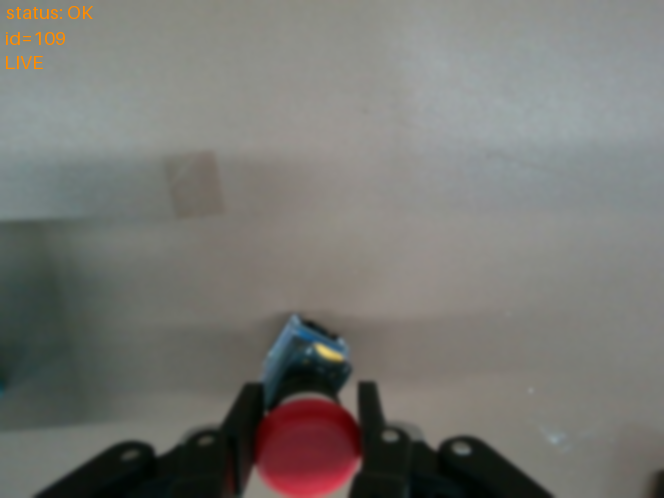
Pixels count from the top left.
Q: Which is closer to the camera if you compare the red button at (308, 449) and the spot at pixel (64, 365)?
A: red button at (308, 449)
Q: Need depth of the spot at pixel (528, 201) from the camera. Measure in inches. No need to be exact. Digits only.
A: 8
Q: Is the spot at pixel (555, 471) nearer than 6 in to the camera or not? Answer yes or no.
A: no
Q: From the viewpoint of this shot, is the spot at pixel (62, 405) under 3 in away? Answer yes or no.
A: no
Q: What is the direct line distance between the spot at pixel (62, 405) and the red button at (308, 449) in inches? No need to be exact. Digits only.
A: 6
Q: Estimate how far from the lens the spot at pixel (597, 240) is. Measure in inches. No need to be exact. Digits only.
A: 8
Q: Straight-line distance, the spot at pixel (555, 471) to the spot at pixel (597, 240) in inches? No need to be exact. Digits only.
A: 6
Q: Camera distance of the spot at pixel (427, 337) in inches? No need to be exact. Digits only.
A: 8
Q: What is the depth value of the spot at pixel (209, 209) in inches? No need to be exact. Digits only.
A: 8
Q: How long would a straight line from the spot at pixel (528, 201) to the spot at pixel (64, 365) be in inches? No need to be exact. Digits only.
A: 10
